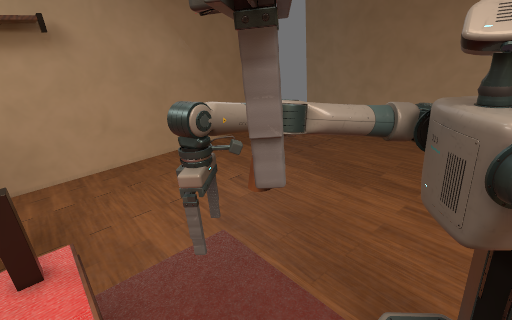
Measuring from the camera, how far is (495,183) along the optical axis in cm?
49.5

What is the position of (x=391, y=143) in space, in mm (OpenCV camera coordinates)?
(1871, -228, 3877)

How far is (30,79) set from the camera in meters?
3.089

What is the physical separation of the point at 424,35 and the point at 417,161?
2305 millimetres

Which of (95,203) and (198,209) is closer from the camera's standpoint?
(198,209)

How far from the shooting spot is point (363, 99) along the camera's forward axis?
5367 mm

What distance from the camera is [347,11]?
16.770ft

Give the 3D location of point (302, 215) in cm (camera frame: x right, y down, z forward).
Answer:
(39.6, 47.2, 238.9)

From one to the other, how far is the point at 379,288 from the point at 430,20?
425.0cm

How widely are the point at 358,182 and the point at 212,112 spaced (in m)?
2.599

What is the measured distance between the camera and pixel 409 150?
3.580m

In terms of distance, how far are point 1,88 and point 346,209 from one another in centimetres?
369.6

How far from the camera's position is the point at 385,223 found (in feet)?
7.185

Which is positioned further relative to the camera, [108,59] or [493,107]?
[108,59]

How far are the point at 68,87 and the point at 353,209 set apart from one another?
3439 mm

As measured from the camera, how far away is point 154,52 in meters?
3.850

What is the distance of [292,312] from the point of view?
1.497 meters

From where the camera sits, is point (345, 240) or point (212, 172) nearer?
point (212, 172)

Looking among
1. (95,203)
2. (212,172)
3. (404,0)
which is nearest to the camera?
(212,172)

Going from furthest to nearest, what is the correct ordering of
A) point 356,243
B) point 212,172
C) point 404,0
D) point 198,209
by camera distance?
point 404,0 > point 356,243 > point 212,172 > point 198,209

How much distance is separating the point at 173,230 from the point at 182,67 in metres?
2.694

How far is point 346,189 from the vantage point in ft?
9.035

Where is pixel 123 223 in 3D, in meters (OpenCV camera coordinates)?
(-1.181, 0.566, 2.503)
